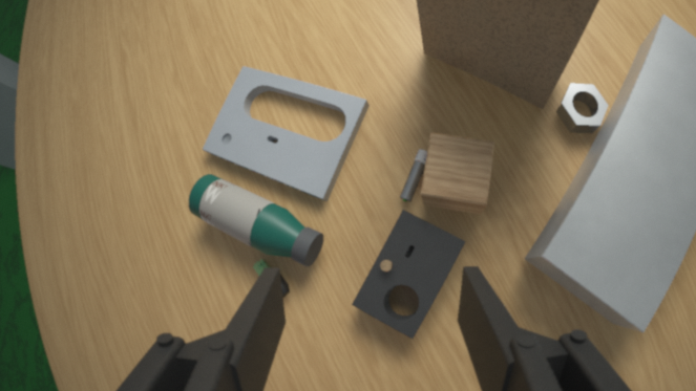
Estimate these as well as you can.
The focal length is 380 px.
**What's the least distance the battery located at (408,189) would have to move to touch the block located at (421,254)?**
about 1 cm

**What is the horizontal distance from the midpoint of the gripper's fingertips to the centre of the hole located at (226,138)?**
about 22 cm

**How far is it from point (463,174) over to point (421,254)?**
about 7 cm

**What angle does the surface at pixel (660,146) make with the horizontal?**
about 0°

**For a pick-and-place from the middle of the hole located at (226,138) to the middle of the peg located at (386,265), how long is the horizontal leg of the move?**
about 20 cm

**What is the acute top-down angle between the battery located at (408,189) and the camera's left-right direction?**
about 66°

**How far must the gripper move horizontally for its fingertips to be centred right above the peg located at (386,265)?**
about 2 cm

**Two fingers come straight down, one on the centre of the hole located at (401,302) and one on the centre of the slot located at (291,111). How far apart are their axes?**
about 19 cm

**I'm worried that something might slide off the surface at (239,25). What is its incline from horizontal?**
about 0°

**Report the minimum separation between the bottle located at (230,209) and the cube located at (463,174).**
about 8 cm

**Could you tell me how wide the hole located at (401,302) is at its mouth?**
about 3 cm

